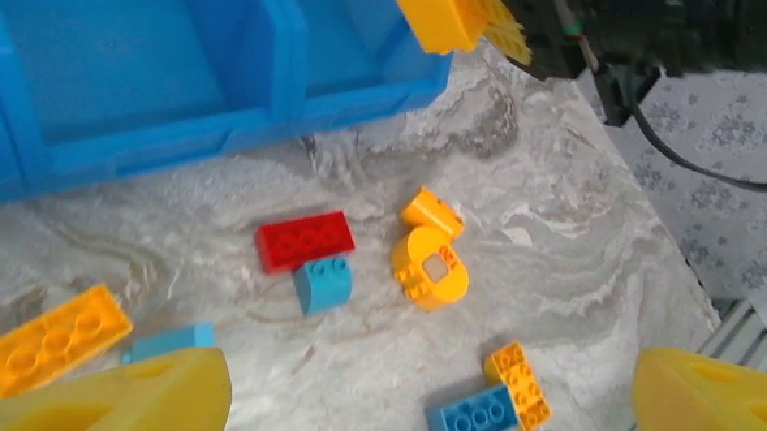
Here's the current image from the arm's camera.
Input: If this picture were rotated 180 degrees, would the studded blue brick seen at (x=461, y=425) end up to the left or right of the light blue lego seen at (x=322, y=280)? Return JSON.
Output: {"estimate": "left"}
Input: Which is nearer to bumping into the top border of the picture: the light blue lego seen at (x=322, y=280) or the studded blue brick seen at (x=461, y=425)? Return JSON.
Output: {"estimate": "the light blue lego"}
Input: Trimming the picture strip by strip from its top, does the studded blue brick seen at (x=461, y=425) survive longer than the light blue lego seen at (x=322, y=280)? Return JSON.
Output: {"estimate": "yes"}
